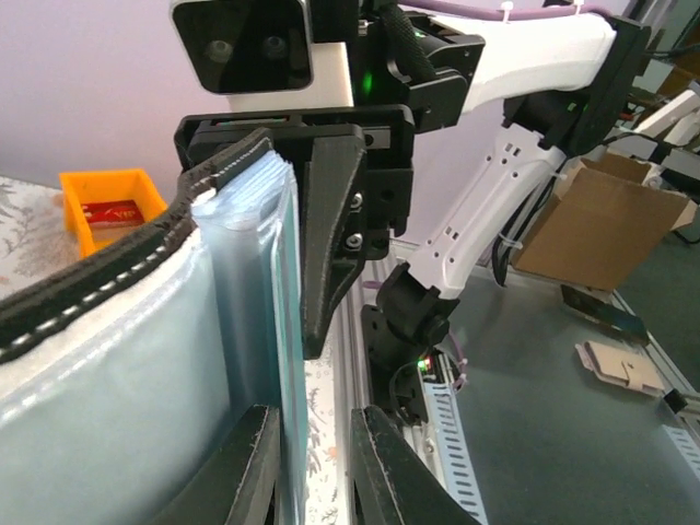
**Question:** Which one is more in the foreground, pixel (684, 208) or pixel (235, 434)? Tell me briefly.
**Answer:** Looking at pixel (684, 208) and pixel (235, 434), what sits nearer the lens is pixel (235, 434).

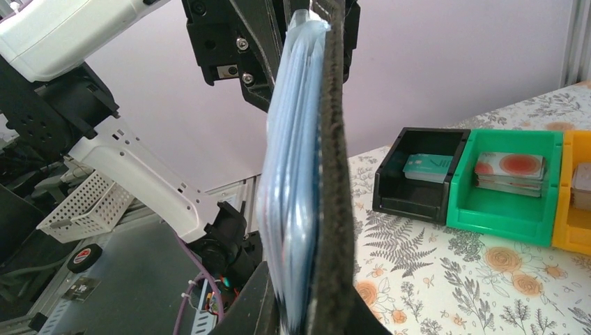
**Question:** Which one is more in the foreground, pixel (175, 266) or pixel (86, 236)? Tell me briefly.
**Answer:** Looking at pixel (175, 266) and pixel (86, 236), what sits nearer the lens is pixel (175, 266).

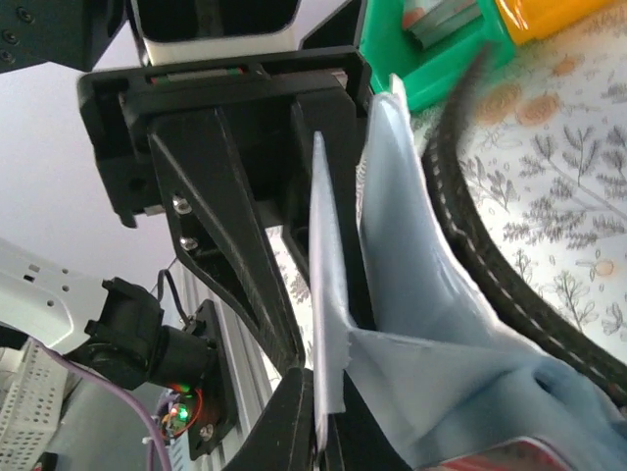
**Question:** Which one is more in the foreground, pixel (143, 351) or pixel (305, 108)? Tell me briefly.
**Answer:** Looking at pixel (143, 351) and pixel (305, 108), what sits nearer the lens is pixel (305, 108).

